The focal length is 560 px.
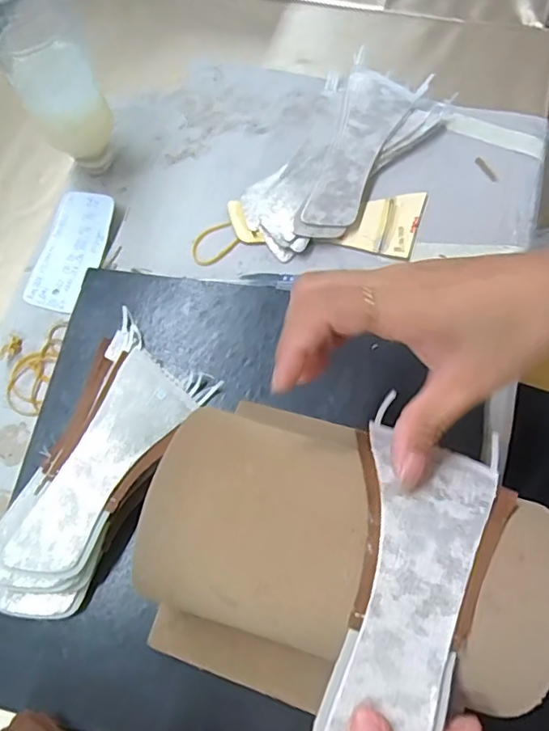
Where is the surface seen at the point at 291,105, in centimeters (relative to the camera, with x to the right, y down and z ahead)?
(1.5, -23.2, 49.6)

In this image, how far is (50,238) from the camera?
1.511 feet

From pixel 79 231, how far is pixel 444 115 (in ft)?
1.056

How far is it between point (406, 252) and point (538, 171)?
0.446ft

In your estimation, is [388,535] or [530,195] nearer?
[388,535]

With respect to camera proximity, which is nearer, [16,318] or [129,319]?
[129,319]

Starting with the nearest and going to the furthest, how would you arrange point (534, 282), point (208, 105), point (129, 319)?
point (534, 282)
point (129, 319)
point (208, 105)

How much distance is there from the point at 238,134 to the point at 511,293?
1.112 ft

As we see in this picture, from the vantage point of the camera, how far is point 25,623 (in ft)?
1.119

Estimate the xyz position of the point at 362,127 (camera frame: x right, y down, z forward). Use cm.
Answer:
(7.2, -19.7, 45.9)

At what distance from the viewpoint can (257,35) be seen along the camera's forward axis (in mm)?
530

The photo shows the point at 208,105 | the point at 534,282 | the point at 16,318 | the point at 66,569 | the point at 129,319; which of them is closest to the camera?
the point at 534,282

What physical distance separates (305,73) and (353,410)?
32.4cm

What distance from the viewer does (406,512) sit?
0.785 feet

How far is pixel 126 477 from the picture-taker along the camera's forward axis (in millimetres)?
342

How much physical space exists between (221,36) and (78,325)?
31.9cm

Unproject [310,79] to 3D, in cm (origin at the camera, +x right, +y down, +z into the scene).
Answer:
(3.3, -25.9, 50.3)

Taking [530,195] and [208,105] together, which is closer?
[530,195]

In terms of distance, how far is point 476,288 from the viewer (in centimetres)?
23.2

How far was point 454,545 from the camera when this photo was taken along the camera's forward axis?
0.758 feet

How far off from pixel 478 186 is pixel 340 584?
359mm

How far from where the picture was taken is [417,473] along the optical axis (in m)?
0.240

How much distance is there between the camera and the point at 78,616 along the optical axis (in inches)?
13.53
